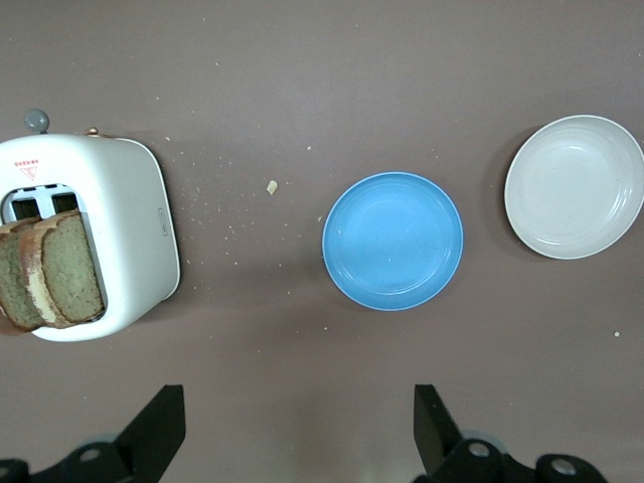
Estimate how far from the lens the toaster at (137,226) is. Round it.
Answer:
45 centimetres
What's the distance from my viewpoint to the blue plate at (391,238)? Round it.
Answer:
56 centimetres
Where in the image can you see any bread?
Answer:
(54,271)
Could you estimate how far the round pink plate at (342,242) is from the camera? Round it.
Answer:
I can't find the round pink plate in this picture.
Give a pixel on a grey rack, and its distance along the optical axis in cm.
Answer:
I can't tell, because I don't see any grey rack.
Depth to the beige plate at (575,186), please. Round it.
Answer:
54 centimetres
